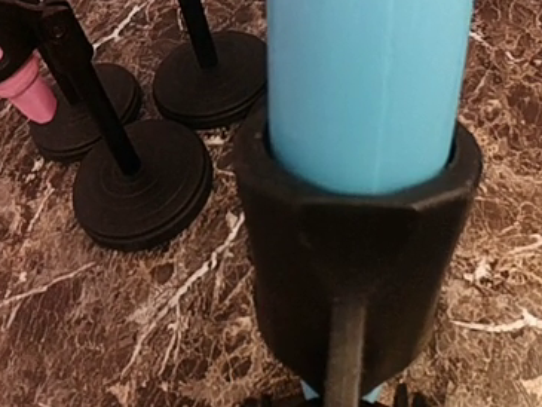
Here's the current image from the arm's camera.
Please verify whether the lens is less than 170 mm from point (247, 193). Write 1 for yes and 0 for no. 1
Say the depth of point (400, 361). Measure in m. 0.089
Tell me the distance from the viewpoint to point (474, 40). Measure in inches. 15.9
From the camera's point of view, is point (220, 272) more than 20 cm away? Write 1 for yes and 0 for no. 1
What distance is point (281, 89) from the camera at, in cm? 7.6
